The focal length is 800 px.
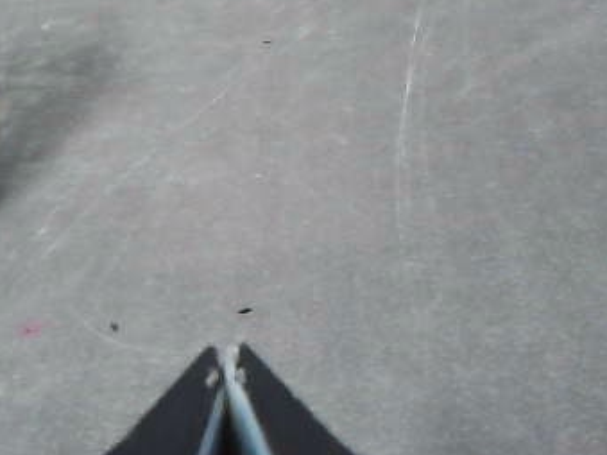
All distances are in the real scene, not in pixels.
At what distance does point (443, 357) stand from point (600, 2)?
278 mm

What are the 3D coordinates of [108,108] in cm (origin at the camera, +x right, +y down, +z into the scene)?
(-11.5, -7.0, 46.5)

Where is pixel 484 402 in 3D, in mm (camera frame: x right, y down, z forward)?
(57, 55, 264)

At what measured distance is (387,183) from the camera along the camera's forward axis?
36.4 centimetres

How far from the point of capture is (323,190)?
0.367 metres

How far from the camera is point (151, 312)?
31.9cm

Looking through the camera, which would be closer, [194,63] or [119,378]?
[119,378]

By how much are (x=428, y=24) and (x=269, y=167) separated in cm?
15.8

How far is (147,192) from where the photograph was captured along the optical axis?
388 mm

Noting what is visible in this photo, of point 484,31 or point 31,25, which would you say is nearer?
point 484,31

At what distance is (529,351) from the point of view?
27.7cm

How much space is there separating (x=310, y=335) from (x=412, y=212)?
7.9cm

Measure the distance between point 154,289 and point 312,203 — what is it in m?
0.081

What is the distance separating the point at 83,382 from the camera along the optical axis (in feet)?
0.965

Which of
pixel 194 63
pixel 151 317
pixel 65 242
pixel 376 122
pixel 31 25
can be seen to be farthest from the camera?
pixel 31 25

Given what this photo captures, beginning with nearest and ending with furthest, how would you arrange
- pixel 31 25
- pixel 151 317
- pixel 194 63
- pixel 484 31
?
pixel 151 317
pixel 484 31
pixel 194 63
pixel 31 25

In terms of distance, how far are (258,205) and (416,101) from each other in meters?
0.107

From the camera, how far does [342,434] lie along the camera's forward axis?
261 mm

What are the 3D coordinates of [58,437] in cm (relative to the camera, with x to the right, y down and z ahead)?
(-8.5, 7.3, 27.5)

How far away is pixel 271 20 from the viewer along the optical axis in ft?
1.729

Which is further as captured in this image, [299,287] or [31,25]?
[31,25]

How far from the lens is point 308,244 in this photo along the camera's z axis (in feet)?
1.109

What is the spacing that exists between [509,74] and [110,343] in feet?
0.802
